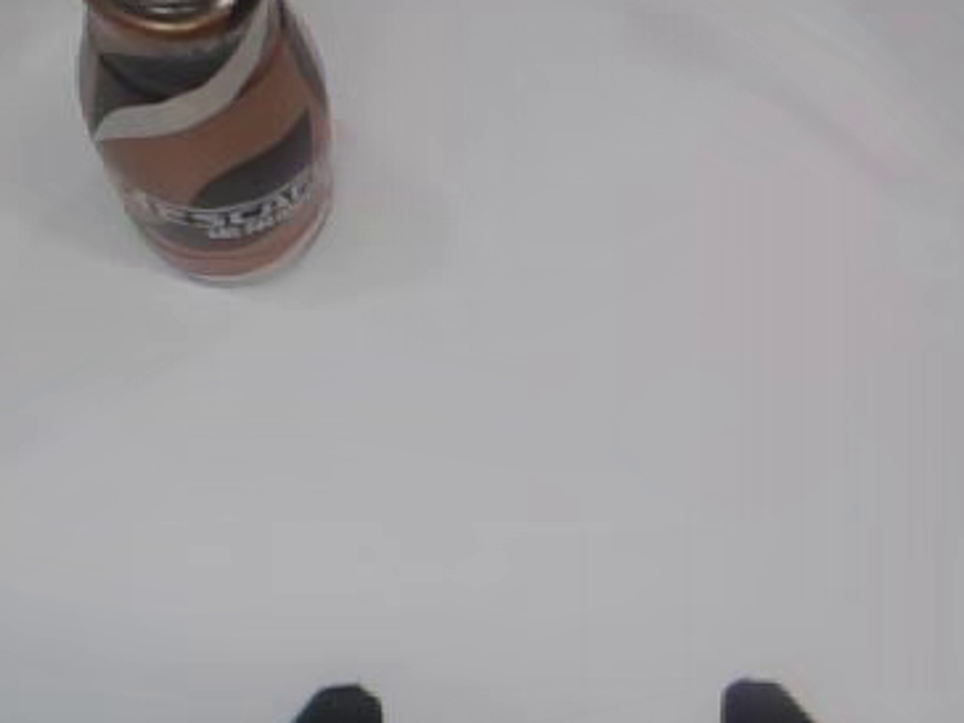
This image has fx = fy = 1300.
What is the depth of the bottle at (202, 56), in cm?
28.5
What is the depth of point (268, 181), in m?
0.31
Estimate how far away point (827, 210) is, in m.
0.41
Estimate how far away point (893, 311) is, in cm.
40.7
